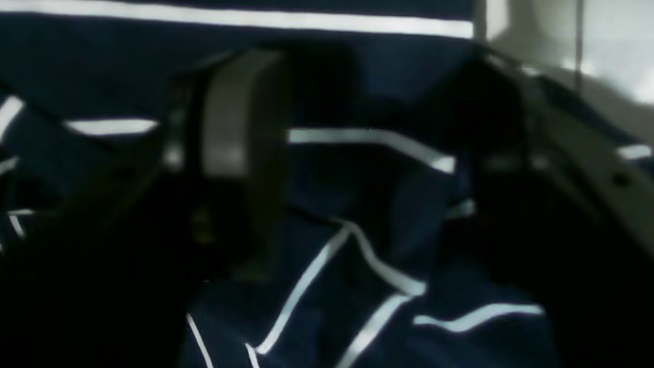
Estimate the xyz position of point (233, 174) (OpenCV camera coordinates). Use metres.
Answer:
(-0.015, -0.002, 0.085)

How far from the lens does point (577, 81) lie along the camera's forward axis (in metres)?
0.12

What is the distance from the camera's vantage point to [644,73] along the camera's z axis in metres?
0.11

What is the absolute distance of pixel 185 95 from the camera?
88mm

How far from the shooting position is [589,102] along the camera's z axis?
0.386 feet

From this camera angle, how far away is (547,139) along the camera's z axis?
8.1 centimetres

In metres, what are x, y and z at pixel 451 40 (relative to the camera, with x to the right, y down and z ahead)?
(0.026, -0.030, 0.105)

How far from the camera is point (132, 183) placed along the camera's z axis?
8.0 cm

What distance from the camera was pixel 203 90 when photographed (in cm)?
8.9

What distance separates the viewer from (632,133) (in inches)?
4.60

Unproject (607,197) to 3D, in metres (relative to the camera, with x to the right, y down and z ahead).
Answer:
(0.038, 0.002, 0.069)

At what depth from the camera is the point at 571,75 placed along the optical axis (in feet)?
0.38
